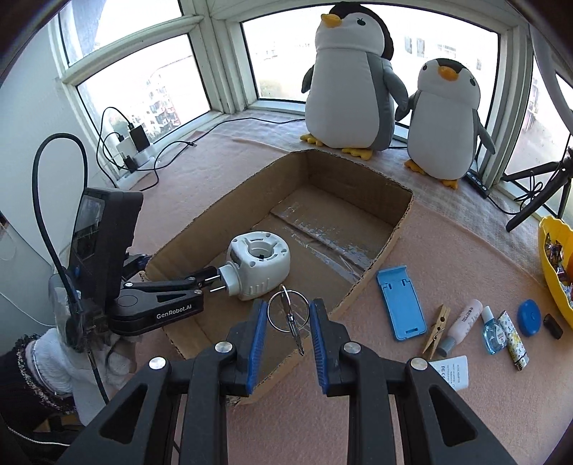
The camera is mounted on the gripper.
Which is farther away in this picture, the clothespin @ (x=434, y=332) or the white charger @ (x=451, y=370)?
The clothespin, by depth.
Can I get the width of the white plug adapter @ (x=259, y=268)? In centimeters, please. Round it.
Around 7 cm across.
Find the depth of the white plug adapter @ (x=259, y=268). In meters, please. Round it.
Depth: 0.19 m.
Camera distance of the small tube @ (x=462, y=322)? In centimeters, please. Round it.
That's 16 cm.
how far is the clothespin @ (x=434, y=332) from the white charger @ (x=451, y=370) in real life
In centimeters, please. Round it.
Best guess: 4 cm.
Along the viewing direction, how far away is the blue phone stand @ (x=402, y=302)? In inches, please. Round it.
About 8 in.
